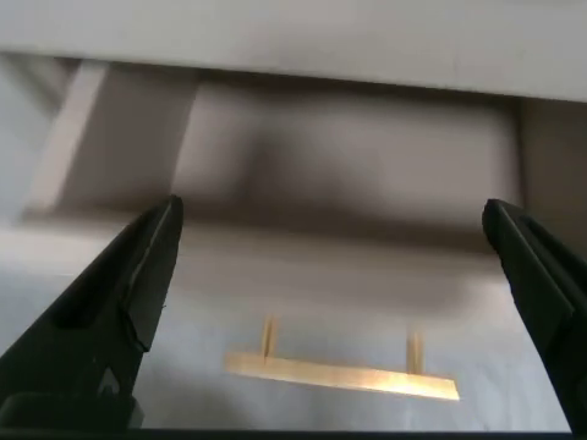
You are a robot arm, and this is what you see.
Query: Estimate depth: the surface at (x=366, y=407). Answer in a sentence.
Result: The scene depth at the surface at (x=366, y=407) is 63.9 cm.
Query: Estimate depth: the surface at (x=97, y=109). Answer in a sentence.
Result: The scene depth at the surface at (x=97, y=109) is 26.0 cm.
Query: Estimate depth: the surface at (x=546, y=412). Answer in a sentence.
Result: The scene depth at the surface at (x=546, y=412) is 61.5 cm.
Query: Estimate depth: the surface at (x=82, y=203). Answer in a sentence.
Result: The scene depth at the surface at (x=82, y=203) is 26.0 cm.
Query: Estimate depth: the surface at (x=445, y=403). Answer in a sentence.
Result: The scene depth at the surface at (x=445, y=403) is 62.6 cm.
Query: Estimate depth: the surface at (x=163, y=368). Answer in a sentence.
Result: The scene depth at the surface at (x=163, y=368) is 67.9 cm.
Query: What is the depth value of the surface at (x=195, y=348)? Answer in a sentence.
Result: From the viewpoint of this photo, the surface at (x=195, y=348) is 68.6 cm away.
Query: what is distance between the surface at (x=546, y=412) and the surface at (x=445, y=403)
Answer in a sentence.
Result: As the crow flies, the surface at (x=546, y=412) to the surface at (x=445, y=403) is 15.9 cm.
